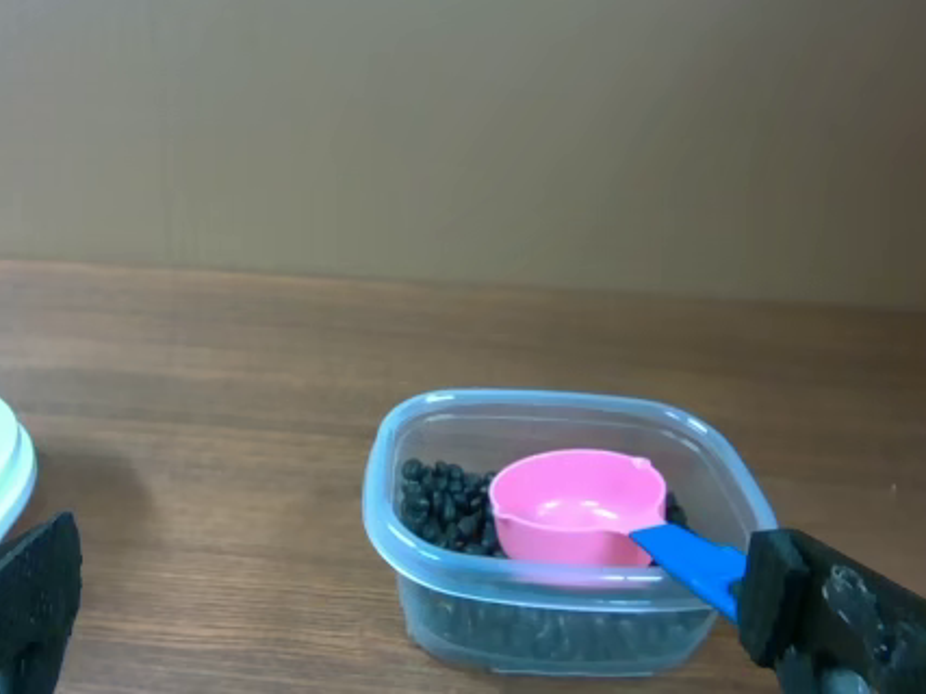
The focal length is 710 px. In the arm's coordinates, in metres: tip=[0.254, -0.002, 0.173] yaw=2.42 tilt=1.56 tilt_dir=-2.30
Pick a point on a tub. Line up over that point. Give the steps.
Tub: at (549, 636)
Spot straight below the gripper: below the image
Offset right in the image: about 0.057 m
Offset up in the image: about 0.113 m
Image right, in the arm's axes = (cos(yaw), sin(yaw)) = (cos(2.42), sin(2.42)) = (-0.751, 0.661)
Image up, in the arm's axes = (-sin(yaw), cos(yaw)) = (-0.661, -0.751)
Move = offset right * image right + offset up * image up = 0.057 * (-0.751, 0.661) + 0.113 * (-0.661, -0.751) = (-0.118, -0.047) m
Goal = tip + move = (0.254, -0.002) + (-0.118, -0.047) = (0.136, -0.049) m
Length of the move = sqrt((-0.118)^2 + (-0.047)^2) = 0.127 m
Lined up before moving (within 0.02 m)? 0.127 >= 0.02, so no
